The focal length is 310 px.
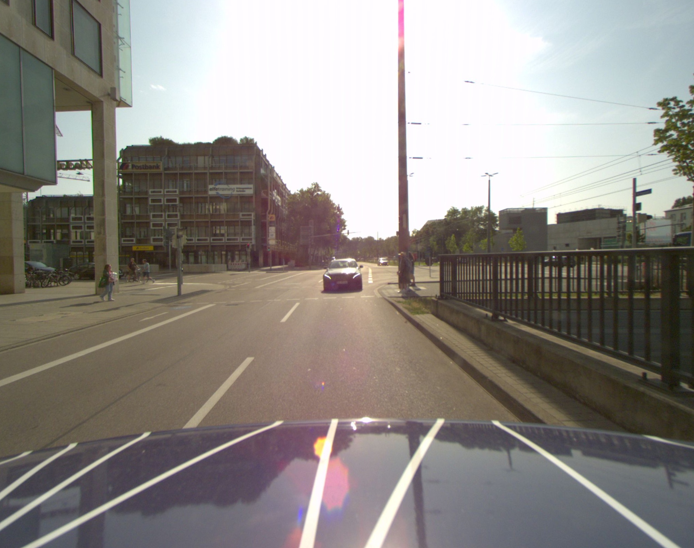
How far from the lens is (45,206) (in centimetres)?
5307

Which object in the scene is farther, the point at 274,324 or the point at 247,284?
the point at 247,284

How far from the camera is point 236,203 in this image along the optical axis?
51900mm

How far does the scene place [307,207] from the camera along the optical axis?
187 feet

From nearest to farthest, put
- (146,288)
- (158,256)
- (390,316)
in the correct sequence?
(390,316) → (146,288) → (158,256)

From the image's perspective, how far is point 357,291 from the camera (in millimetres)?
14453

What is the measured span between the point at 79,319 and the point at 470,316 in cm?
1088

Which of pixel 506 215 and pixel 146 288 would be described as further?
pixel 506 215

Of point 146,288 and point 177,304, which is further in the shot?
point 146,288

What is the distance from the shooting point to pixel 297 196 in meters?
59.0

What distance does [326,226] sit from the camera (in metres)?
59.3

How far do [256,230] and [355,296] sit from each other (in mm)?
41976

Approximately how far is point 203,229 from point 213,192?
21.4ft

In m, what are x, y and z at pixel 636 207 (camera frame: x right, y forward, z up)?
(12.26, 13.71, 2.83)

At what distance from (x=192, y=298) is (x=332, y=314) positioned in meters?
8.48

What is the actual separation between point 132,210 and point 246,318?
5556cm

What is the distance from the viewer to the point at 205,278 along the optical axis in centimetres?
2620

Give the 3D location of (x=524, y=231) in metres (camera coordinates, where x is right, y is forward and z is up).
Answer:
(43.05, 77.68, 10.35)

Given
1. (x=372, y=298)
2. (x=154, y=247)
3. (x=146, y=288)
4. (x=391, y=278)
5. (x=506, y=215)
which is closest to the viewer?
(x=372, y=298)

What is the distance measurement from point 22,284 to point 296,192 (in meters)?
49.3

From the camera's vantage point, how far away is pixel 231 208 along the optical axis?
52.0 m

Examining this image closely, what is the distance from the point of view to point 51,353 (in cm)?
613

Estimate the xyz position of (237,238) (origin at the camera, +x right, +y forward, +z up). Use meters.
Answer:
(-18.62, 52.16, 6.12)
